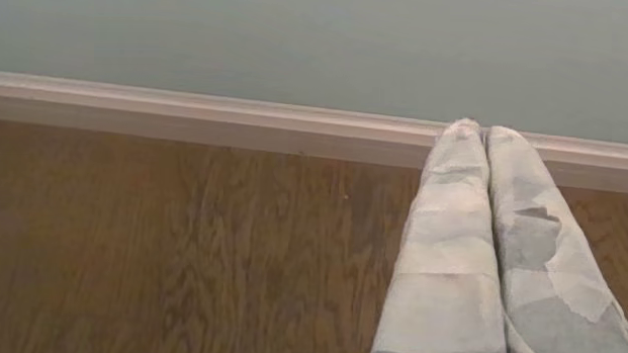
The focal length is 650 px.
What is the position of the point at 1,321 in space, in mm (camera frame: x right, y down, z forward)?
(-331, 156, 759)

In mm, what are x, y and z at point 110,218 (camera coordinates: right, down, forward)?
(-231, 50, 802)

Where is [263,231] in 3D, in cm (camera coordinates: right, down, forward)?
(-5.5, 6.4, 77.8)

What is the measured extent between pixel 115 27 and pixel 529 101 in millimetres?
421

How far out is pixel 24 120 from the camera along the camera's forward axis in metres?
0.869

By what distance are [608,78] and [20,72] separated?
653mm

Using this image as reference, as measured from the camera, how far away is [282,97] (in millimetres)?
749

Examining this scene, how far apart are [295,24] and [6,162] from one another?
1.430 ft

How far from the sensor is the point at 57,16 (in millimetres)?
681

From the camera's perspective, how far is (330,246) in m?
0.761

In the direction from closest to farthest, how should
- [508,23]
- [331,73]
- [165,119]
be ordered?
[508,23] → [331,73] → [165,119]

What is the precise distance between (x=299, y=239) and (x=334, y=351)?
0.447 ft

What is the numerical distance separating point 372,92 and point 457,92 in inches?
3.64

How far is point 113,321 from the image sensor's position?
74.7cm

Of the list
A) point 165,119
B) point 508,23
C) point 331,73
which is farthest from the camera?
point 165,119

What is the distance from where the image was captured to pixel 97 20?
0.675 m

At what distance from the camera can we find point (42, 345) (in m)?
0.742

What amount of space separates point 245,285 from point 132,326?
12.5cm

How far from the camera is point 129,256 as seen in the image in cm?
77.9

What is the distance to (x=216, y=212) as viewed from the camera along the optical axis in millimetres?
794

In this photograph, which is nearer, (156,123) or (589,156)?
(589,156)

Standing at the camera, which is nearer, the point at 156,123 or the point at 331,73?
the point at 331,73

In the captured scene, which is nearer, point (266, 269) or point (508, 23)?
point (508, 23)
